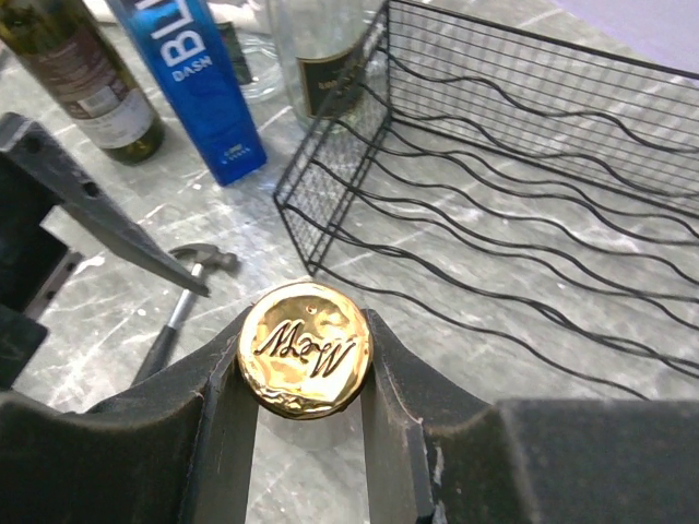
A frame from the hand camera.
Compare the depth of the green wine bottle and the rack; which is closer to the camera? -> green wine bottle
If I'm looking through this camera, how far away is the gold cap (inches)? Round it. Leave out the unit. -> 4
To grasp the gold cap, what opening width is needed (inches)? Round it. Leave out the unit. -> 1
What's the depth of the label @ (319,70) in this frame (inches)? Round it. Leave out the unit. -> 16
